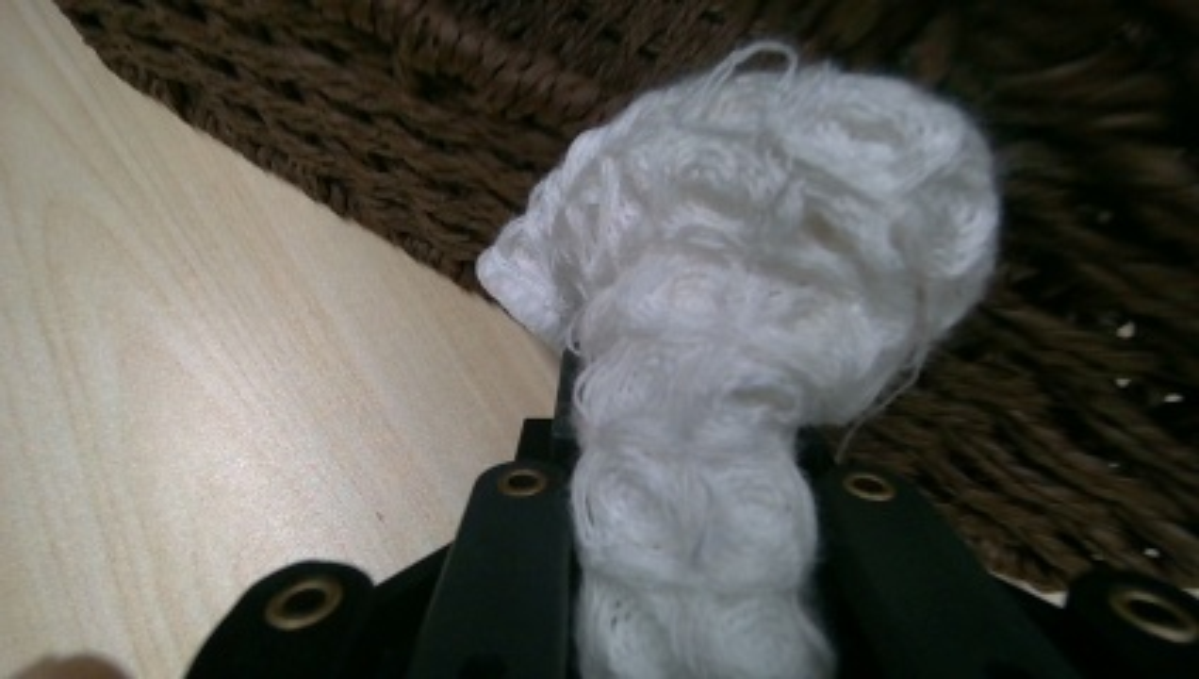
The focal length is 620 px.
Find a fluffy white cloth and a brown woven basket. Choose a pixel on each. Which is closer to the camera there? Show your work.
Fluffy white cloth: pixel (747, 247), depth ~ 6.6 cm
Brown woven basket: pixel (414, 106), depth ~ 9.9 cm
Depths: 6.6 < 9.9
Answer: fluffy white cloth
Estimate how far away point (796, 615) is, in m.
0.062
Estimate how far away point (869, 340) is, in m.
0.065
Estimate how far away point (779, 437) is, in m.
0.068
